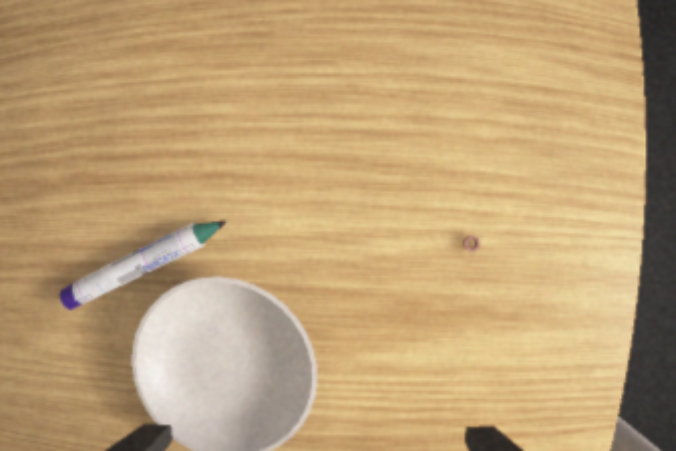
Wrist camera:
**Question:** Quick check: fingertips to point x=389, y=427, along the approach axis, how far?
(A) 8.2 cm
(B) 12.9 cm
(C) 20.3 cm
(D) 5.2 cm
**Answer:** (C)

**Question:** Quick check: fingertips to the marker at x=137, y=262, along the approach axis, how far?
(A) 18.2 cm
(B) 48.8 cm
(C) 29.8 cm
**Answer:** (A)

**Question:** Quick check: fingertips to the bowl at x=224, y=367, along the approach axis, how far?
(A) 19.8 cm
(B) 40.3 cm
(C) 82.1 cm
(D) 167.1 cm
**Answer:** (A)

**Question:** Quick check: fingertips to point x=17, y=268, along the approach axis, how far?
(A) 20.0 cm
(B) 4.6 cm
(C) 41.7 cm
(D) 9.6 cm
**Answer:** (A)

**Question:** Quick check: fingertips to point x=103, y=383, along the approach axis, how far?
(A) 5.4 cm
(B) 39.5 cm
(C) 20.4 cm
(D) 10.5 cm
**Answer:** (C)

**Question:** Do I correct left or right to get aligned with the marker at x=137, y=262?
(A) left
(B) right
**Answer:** (A)

